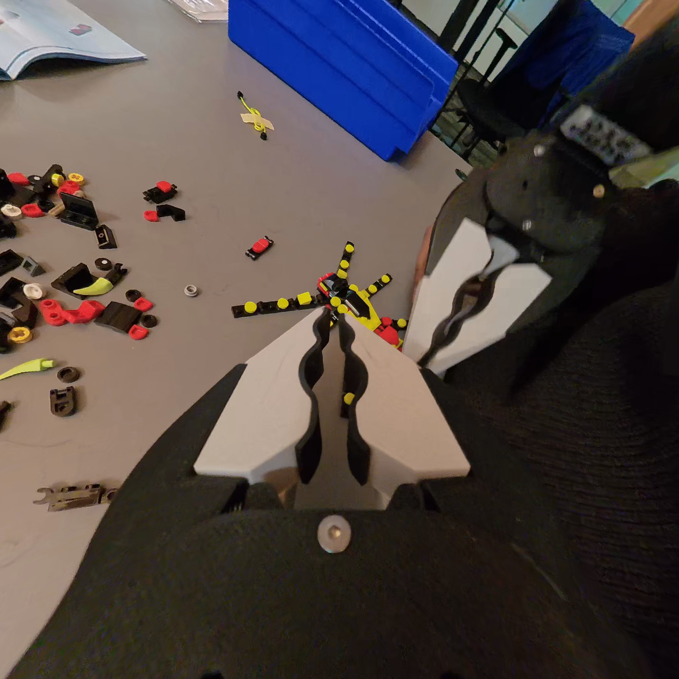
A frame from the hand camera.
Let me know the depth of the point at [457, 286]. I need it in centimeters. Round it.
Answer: 17cm
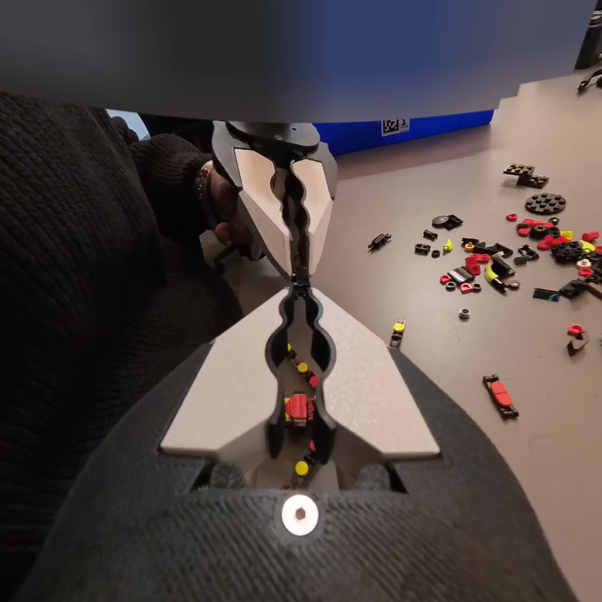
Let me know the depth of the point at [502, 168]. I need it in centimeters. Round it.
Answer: 35cm
